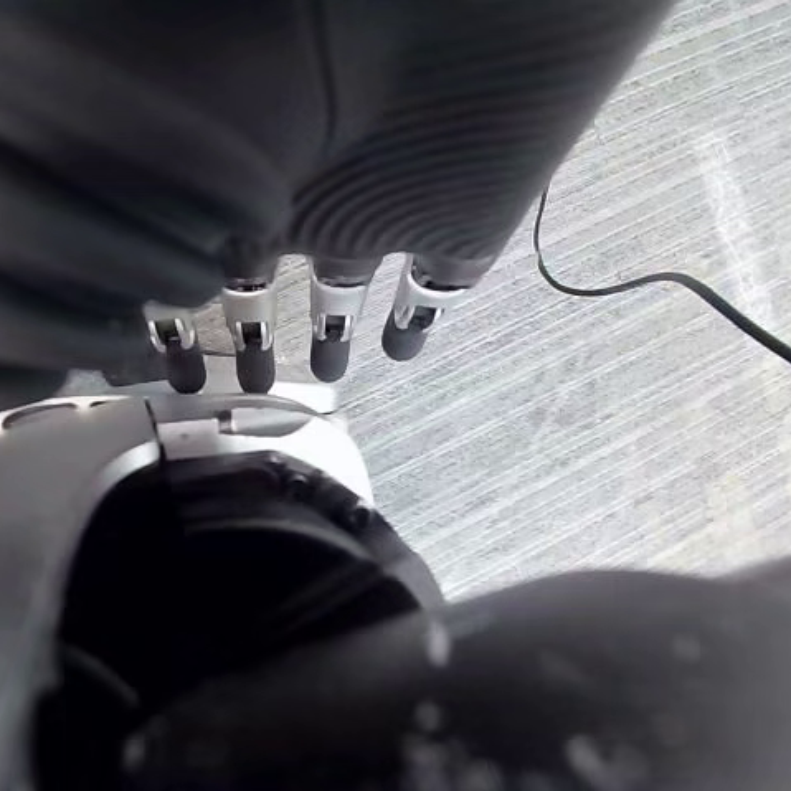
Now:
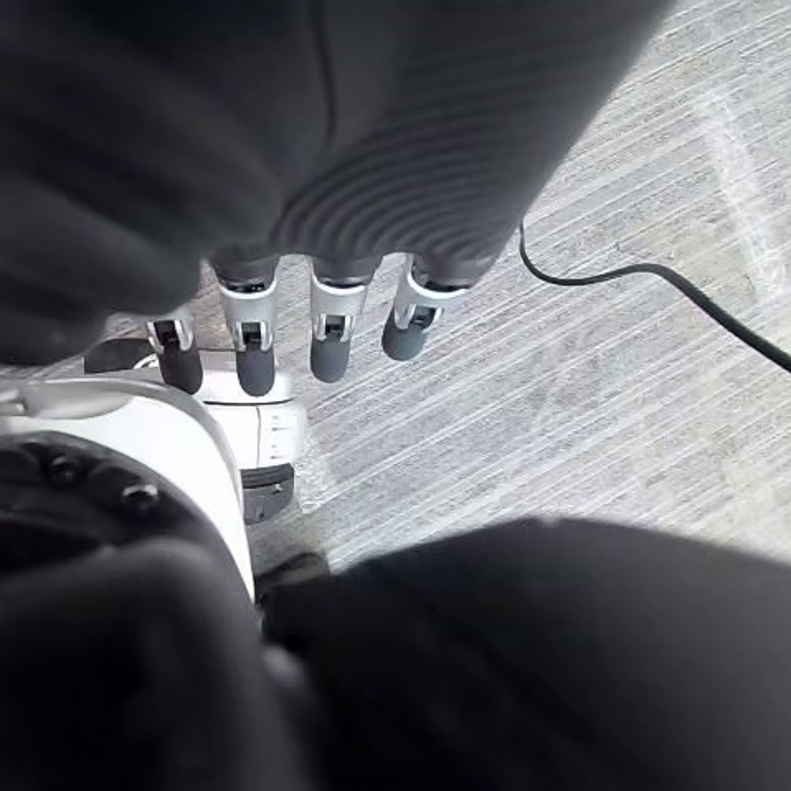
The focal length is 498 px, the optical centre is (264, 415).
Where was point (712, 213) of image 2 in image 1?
[706, 249]
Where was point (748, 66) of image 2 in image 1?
[746, 112]
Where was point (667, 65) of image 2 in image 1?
[672, 106]
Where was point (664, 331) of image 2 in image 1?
[657, 358]
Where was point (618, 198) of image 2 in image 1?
[621, 230]
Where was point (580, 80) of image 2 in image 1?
on the gripper
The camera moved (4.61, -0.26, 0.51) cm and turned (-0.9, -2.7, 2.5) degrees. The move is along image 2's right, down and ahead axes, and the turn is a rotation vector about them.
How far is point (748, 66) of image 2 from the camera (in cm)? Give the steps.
In image 1: (746, 112)
Lens distortion: too large to triangulate
Depth ≈ 63.5 cm
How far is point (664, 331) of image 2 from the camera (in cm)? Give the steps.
In image 1: (657, 358)
Lens distortion: small
Without the rotation = (657, 358) rotated by (0.9, 2.7, -2.5) degrees = (694, 329)
Disparity in x = 694 - 664 = 30 px
Pixels from centre = 694 - 264 = 430 px
Depth = (focal length * move right - pixels from centre * move ahead) / disparity = (498 * 4.61 - 430 * 0.51) / 30 = (2295.78 - 219.3) / 30 = 2076.48 / 30 = 69.2 cm
